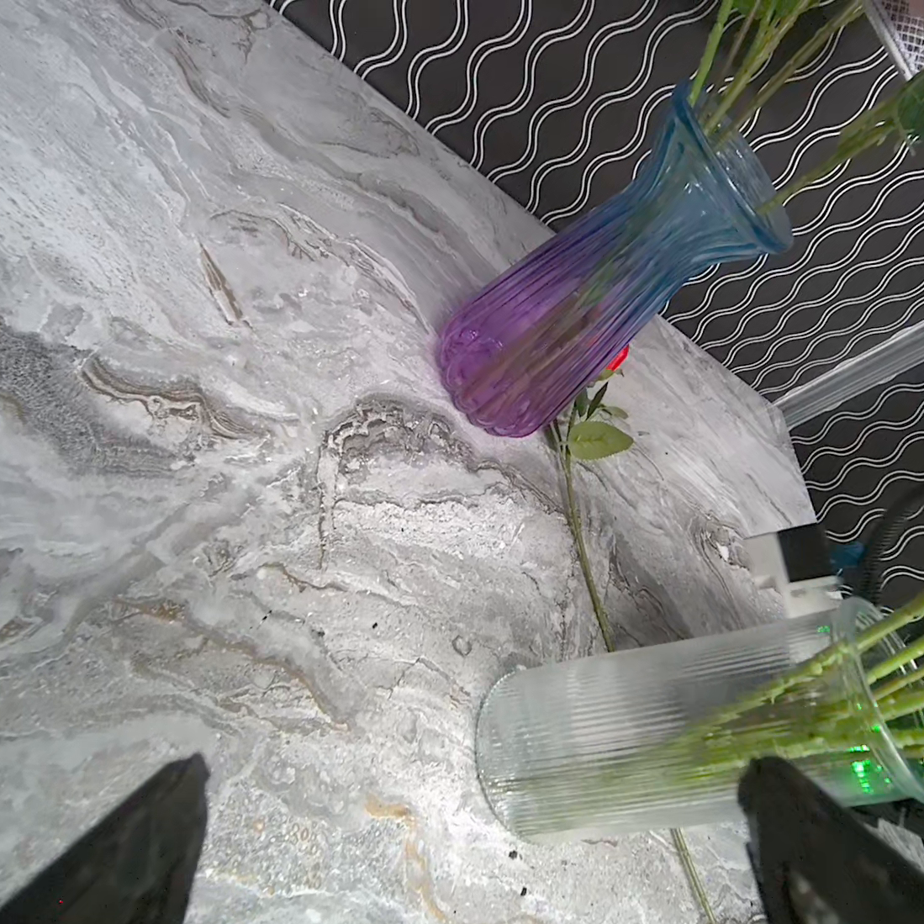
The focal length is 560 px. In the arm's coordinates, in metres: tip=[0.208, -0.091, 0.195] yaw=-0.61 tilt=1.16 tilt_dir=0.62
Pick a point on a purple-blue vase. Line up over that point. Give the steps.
Purple-blue vase: pixel (530, 341)
Going straight down, the gripper lands at: (173, 842)
Offset right in the picture ~ 0.127 m
Offset up in the picture ~ 0.260 m
Picture right, in the arm's axes = (cos(yaw), sin(yaw)) = (cos(-0.61), sin(-0.61)) = (0.820, -0.573)
Picture up, in the arm's axes = (-sin(yaw), cos(yaw)) = (0.573, 0.820)
Move = offset right * picture right + offset up * picture up = 0.127 * (0.820, -0.573) + 0.260 * (0.573, 0.820) = (0.253, 0.140) m
Goal = tip + move = (0.208, -0.091) + (0.253, 0.140) = (0.461, 0.049) m
Length of the move = sqrt(0.253**2 + 0.140**2) = 0.289 m
Lined up before the move (within 0.02 m)? 0.289 >= 0.02, so no
